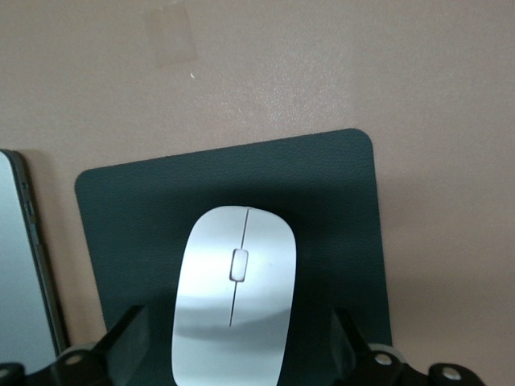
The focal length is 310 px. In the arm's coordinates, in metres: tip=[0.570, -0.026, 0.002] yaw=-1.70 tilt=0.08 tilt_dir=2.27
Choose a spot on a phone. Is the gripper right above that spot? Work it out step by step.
Phone: at (33, 334)
Spot straight below the gripper: (240, 314)
Offset right in the image ≈ -0.117 m
Offset up in the image ≈ -0.013 m
Image right, in the arm's axes = (cos(yaw), sin(yaw)) = (cos(-1.70), sin(-1.70)) = (-0.129, -0.992)
Image up, in the arm's axes = (-sin(yaw), cos(yaw)) = (0.992, -0.129)
Move = offset right * image right + offset up * image up = -0.117 * (-0.129, -0.992) + (-0.013) * (0.992, -0.129) = (0.002, 0.118) m
New position = tip + move = (0.570, -0.026) + (0.002, 0.118) = (0.572, 0.092) m
Length of the move = sqrt(0.002^2 + 0.118^2) = 0.118 m
Lined up (within 0.02 m)? 0.118 >= 0.02, so no
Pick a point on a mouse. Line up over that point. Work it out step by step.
Mouse: at (236, 277)
Spot straight below the gripper: (240, 314)
Offset right in the image ≈ 0.000 m
Offset up in the image ≈ 0.024 m
Image right, in the arm's axes = (cos(yaw), sin(yaw)) = (cos(-1.70), sin(-1.70)) = (-0.129, -0.992)
Image up, in the arm's axes = (-sin(yaw), cos(yaw)) = (0.992, -0.129)
Move = offset right * image right + offset up * image up = 0.000 * (-0.129, -0.992) + 0.024 * (0.992, -0.129) = (0.024, -0.003) m
New position = tip + move = (0.570, -0.026) + (0.024, -0.003) = (0.594, -0.029) m
Length of the move = sqrt(0.024^2 + (-0.003)^2) = 0.024 m
Already lined up (within 0.02 m)? 0.024 >= 0.02, so no
